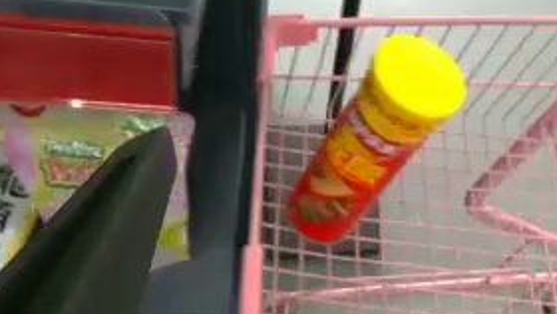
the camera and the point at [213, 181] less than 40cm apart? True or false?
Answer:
false
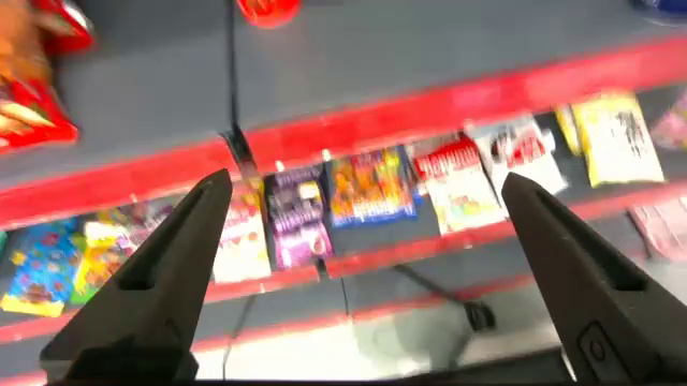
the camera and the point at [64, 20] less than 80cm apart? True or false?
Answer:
true
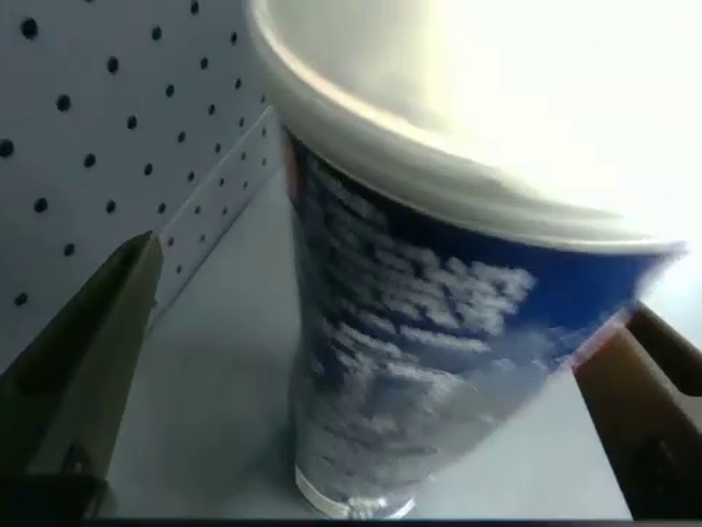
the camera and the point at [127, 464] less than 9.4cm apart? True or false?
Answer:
false
